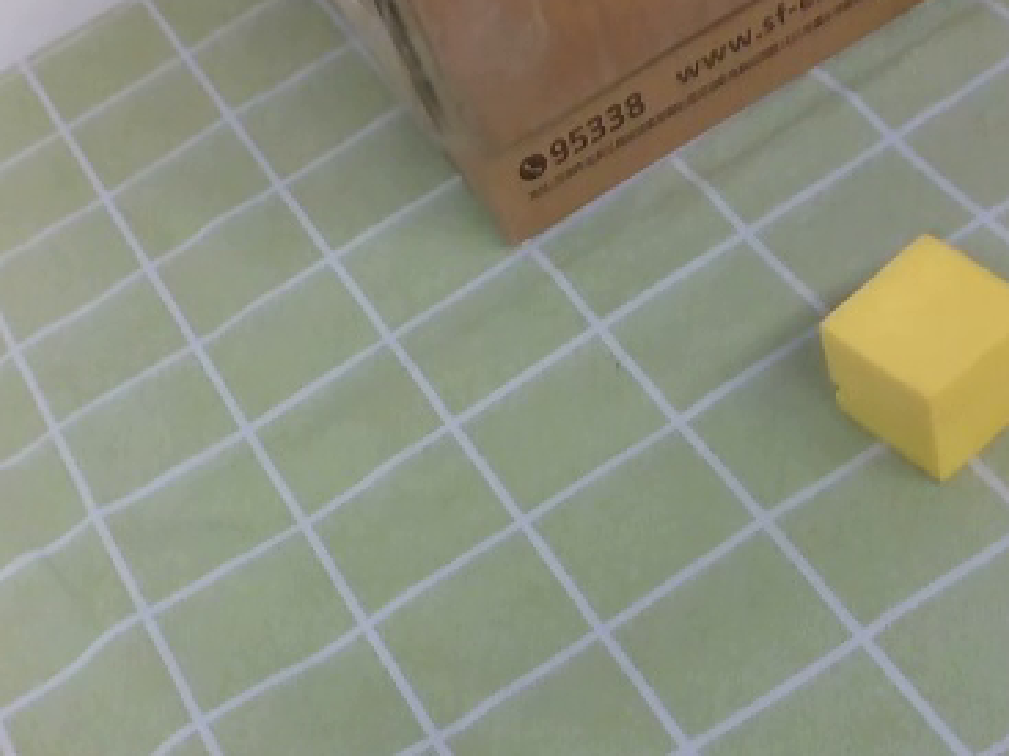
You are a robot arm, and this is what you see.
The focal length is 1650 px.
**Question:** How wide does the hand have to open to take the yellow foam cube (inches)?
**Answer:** 2

